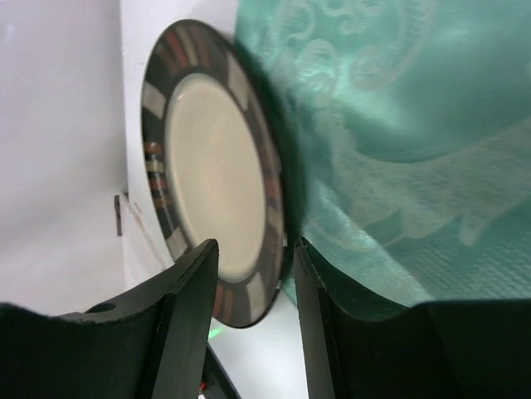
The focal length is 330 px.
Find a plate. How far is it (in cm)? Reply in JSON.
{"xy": [214, 170], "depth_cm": 25.3}
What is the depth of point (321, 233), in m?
0.178
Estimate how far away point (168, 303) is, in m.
0.078
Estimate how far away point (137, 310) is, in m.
0.070
